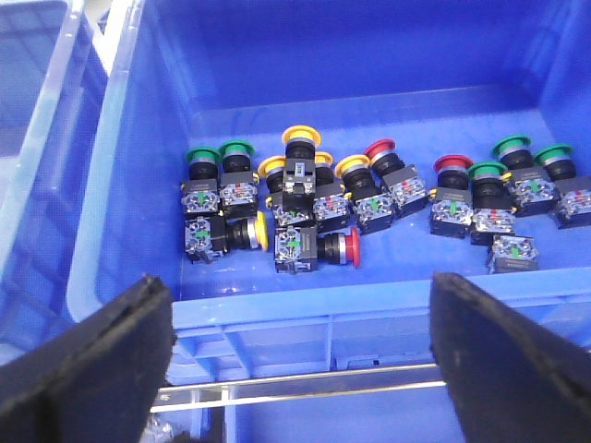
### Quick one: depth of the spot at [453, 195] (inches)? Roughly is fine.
17 in

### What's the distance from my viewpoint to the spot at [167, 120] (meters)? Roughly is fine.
0.44 m

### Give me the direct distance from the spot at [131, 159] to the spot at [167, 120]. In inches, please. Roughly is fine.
4 in

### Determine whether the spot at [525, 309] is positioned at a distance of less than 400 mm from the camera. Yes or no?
yes

